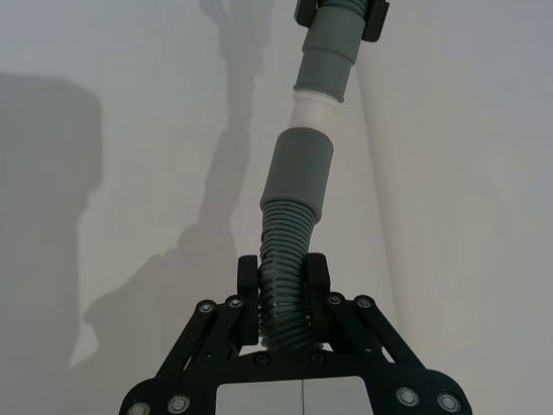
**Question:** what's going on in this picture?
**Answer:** a black gripper is holding a grey ribbed hose with smooth connectors against a plain pale background with shadows on it.

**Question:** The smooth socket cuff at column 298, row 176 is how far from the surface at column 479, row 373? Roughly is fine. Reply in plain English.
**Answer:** Straight line: 35cm.

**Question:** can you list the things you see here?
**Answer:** a black gripper, a grey hose with smooth cuffs, a white connecting piece, another dark clamp-like part at the top, and shadows on a pale surface.

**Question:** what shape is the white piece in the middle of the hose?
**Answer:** it's a short cylinder, like a bit of tube.

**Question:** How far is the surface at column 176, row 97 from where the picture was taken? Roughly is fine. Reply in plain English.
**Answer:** Depth: 22cm.

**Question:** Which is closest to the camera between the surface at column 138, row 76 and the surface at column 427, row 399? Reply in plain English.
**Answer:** The closer one is the surface at column 427, row 399.

